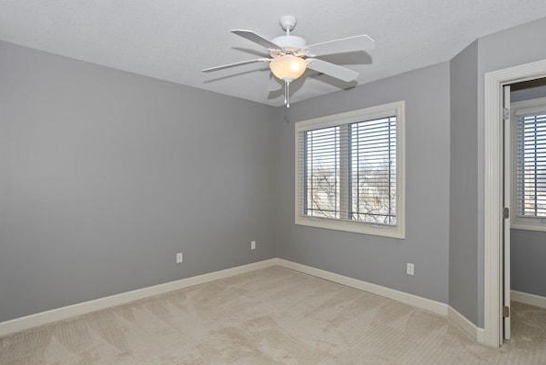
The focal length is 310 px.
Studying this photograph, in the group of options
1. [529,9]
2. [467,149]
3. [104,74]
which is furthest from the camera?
[104,74]

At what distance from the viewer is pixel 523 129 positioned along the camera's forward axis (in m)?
3.39

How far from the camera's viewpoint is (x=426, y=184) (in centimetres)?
328

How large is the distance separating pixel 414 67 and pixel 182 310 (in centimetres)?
348

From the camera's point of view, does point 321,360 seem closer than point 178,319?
Yes

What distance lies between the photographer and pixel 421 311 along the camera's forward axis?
319 centimetres

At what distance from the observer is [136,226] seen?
3536 millimetres

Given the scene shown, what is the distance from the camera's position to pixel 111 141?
3361 mm

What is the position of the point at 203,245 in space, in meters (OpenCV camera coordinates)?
(-0.90, 0.83, 4.11)

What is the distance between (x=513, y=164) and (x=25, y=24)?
479cm

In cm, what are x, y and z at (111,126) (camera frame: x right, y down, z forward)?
(-171, -59, 336)

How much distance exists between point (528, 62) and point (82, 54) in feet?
12.5

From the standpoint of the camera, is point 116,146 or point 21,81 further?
point 116,146

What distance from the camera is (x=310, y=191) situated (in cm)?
456

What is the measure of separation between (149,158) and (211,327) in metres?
1.97

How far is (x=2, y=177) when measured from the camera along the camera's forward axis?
8.97ft

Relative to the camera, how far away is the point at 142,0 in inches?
83.6

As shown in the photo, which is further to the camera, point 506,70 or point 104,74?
point 104,74

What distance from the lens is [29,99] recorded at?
287 cm

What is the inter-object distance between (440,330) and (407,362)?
69 centimetres

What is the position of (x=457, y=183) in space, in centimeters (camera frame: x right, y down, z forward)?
(174, 1, 295)

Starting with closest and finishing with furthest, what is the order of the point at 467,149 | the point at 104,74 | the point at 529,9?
1. the point at 529,9
2. the point at 467,149
3. the point at 104,74

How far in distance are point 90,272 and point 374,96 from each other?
3.65 metres
